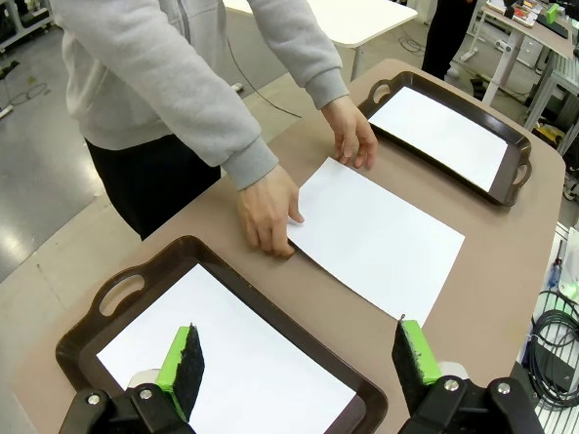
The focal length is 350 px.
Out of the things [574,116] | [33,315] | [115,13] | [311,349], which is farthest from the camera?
[574,116]

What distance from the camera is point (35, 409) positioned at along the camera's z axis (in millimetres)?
370

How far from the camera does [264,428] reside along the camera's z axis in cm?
39.1

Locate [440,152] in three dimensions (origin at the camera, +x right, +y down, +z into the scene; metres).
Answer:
(0.323, -0.138, 0.699)

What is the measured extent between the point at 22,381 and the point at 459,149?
3.089 feet

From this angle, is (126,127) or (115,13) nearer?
(115,13)

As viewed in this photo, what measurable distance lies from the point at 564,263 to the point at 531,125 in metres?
1.46

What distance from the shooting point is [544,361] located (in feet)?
1.86

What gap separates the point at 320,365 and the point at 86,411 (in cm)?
40.9

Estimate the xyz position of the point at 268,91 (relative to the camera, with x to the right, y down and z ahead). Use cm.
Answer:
(-14.2, -83.8, 224.7)

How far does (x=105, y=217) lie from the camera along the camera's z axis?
1627mm

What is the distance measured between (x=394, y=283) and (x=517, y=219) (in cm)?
32.7

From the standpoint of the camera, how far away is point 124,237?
5.125 feet

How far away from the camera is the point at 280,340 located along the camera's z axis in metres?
0.46

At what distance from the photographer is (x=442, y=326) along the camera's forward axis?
486mm

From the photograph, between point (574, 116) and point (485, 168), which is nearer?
point (485, 168)

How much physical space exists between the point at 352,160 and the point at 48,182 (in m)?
1.90

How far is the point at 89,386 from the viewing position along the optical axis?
0.40m

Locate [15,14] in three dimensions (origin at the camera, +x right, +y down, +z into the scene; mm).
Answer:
(-3183, -2382, 2671)

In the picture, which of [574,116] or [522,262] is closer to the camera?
[522,262]

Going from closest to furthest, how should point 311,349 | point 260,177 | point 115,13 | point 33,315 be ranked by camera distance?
1. point 115,13
2. point 311,349
3. point 260,177
4. point 33,315

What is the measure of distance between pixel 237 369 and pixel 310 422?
0.12 metres

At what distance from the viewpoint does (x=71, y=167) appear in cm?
182.4
